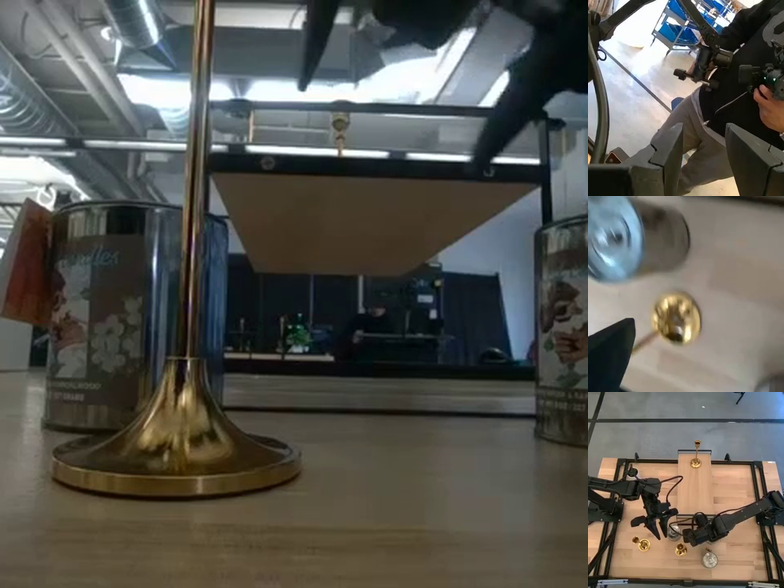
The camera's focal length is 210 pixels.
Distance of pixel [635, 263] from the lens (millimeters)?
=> Roughly 166 millimetres
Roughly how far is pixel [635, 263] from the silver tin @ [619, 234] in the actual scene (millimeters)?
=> Roughly 25 millimetres
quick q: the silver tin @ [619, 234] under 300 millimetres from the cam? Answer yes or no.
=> Yes
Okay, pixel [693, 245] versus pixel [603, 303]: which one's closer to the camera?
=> Pixel [693, 245]
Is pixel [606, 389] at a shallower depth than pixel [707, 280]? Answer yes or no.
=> Yes
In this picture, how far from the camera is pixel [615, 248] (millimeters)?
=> Roughly 170 millimetres
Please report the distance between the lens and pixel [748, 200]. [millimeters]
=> Roughly 203 millimetres
